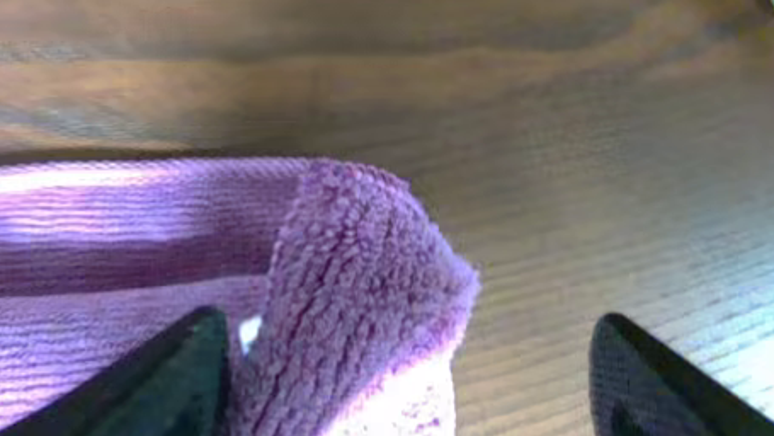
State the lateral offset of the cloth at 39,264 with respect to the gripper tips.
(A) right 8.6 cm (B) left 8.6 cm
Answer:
(B)
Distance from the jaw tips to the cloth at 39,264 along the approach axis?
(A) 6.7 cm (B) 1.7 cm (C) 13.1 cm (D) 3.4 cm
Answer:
(D)
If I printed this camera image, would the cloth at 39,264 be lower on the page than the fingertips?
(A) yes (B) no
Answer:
(B)
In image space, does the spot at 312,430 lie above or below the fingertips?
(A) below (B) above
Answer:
(A)
